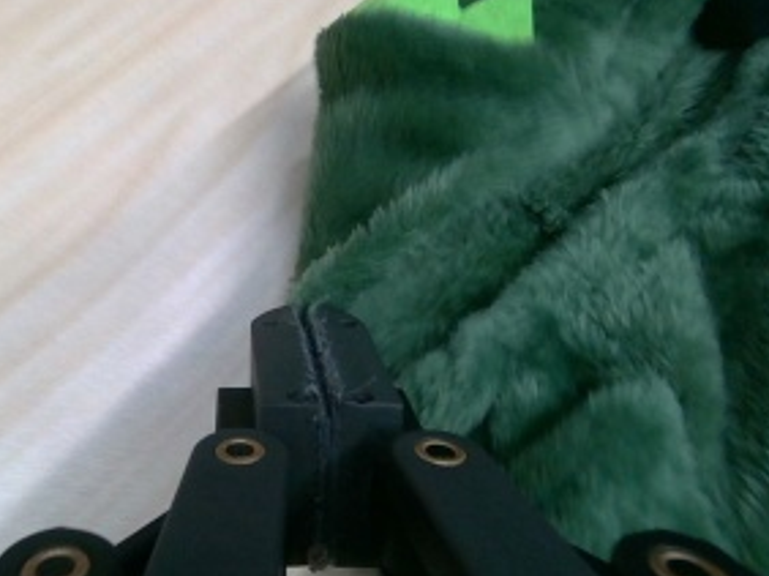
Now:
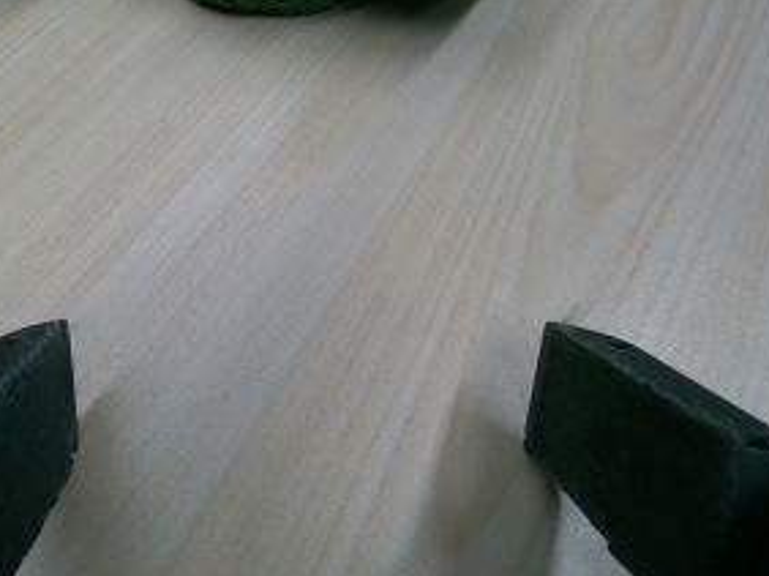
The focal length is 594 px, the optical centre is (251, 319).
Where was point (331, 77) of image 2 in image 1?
out of view
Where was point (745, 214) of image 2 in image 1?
out of view
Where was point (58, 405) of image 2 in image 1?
on the gripper
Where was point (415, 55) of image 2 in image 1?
out of view
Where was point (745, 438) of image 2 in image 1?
on the gripper
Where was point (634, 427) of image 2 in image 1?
on the gripper
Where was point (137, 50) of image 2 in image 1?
out of view
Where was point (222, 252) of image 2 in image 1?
out of view
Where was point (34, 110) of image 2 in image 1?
out of view
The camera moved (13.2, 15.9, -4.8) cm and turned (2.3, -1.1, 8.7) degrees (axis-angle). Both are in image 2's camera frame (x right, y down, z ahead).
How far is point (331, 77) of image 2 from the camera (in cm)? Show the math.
Same point in image 1: out of view, so can't triangulate
Depth ≈ 14.7 cm
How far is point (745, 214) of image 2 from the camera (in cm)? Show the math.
Same point in image 1: out of view, so can't triangulate
Depth ≈ 12.7 cm
